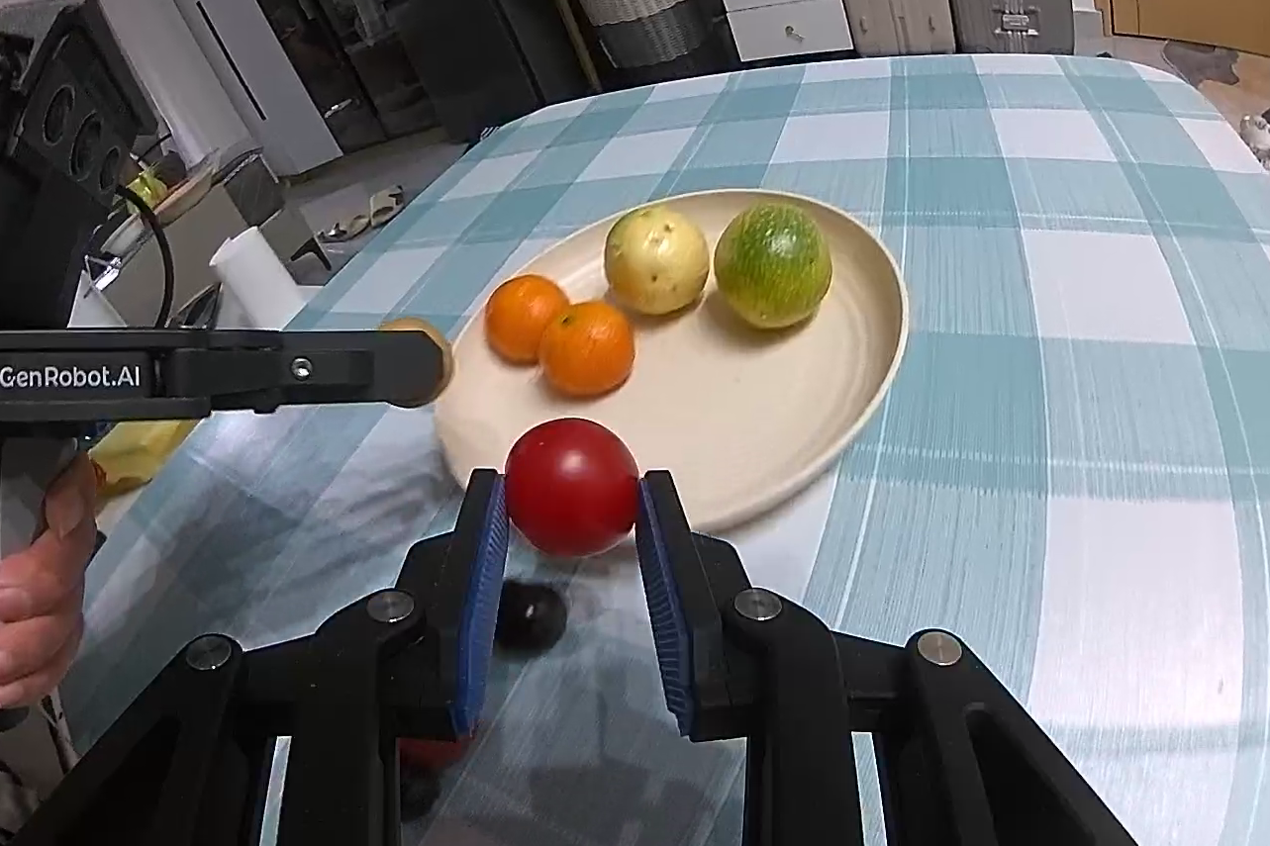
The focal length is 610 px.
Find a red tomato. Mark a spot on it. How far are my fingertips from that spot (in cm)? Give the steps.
Where the fingertips would meet: pixel (574, 511), depth ~ 12.9 cm
Red tomato: pixel (570, 485), depth ~ 11.5 cm
Forward = object depth - fingertip depth = 11.5 - 12.9 = -1.4 cm
Right of the fingertips ~ -0.1 cm
Down from the fingertips ~ -0.9 cm
Distance = sqrt(forward**2 + right**2 + down**2) = sqrt((-1.4)**2 + (-0.1)**2 + (-0.9)**2) = 1.7 cm
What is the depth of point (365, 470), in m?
0.283
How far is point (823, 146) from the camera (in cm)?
35.0
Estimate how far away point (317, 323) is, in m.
0.439
